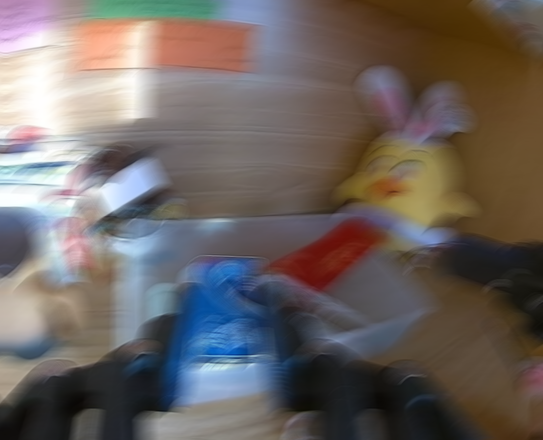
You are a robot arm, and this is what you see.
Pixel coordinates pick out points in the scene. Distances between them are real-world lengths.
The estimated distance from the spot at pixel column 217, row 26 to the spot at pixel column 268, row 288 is 12 inches.
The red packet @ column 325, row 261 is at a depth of 12 inches.
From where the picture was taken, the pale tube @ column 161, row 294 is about 10 inches away.
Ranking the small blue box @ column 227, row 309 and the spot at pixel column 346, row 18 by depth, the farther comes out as the spot at pixel column 346, row 18.
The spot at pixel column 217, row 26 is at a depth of 11 inches.
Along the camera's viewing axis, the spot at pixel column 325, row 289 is 12 inches out.
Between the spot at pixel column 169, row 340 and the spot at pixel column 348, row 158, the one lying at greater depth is the spot at pixel column 348, row 158.
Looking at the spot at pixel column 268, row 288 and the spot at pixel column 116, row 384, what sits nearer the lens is the spot at pixel column 116, row 384.
